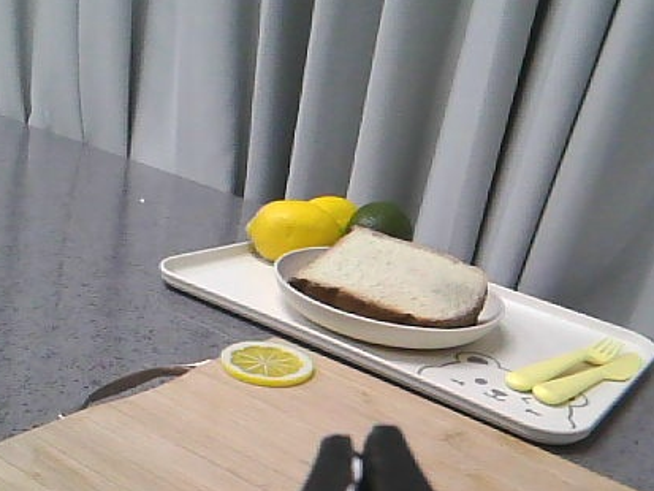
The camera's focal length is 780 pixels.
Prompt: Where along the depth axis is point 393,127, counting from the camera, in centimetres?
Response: The camera is 87.5 centimetres from point 393,127.

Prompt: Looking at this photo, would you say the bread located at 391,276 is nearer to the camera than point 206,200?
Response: Yes.

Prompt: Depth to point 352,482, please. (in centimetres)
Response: About 9.4 centimetres from the camera.

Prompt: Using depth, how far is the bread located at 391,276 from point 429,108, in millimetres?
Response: Roughly 327 millimetres.

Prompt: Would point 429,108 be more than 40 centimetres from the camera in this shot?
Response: Yes.

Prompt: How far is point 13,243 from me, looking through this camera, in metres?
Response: About 0.693 metres.

